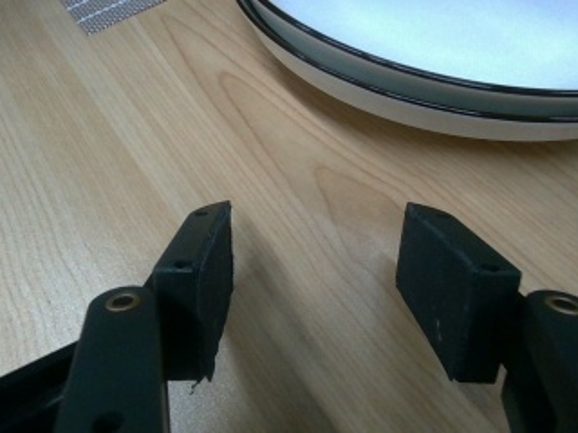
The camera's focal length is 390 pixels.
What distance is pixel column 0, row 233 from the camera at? 12.0 cm
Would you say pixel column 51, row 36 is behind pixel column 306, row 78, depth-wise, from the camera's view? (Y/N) Y
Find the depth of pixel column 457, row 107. 9.8 cm
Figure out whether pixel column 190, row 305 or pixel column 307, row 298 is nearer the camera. pixel column 190, row 305
